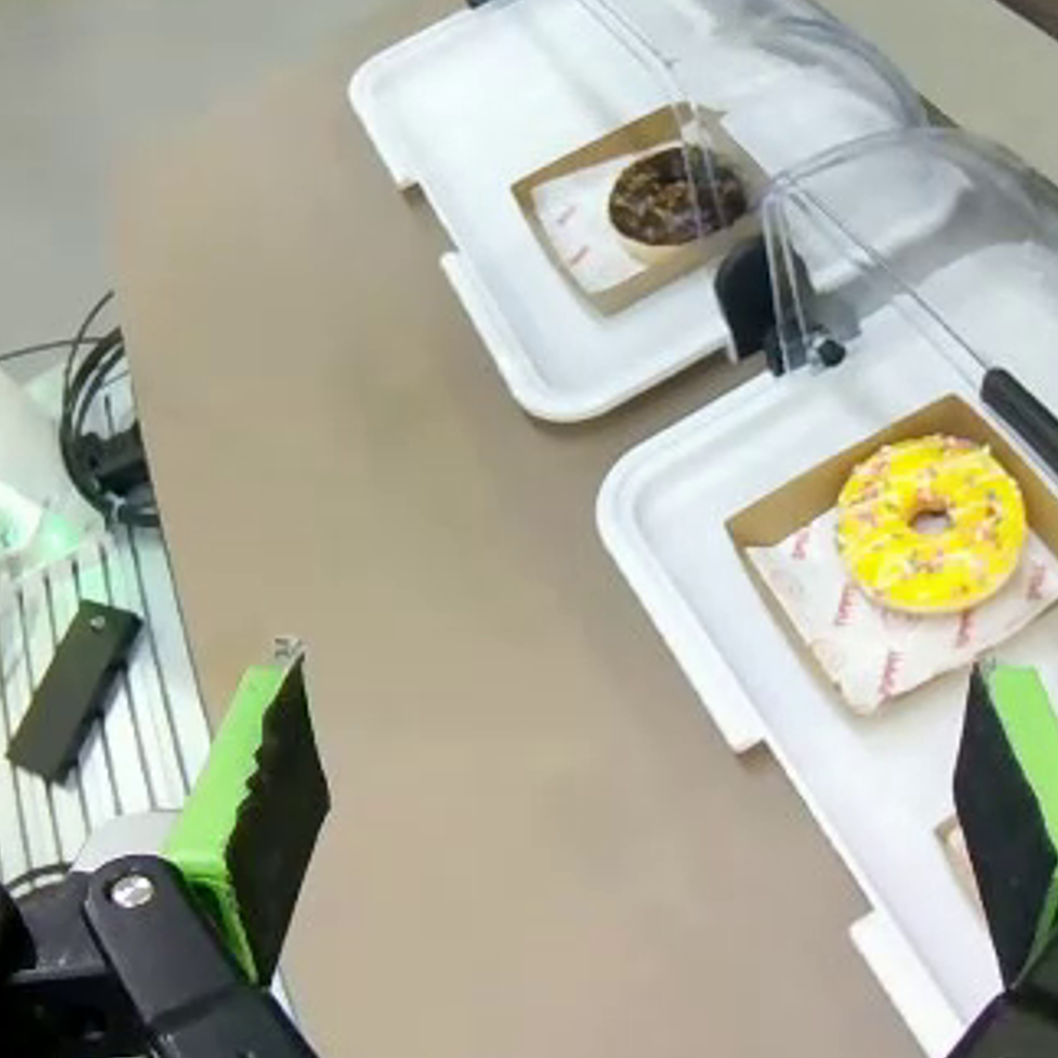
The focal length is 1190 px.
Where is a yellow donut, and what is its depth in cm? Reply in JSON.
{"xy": [951, 568], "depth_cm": 54.2}
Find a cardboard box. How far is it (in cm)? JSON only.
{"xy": [623, 142], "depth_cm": 81.7}
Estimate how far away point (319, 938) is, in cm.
54.0
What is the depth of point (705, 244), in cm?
72.6
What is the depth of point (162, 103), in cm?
280.1
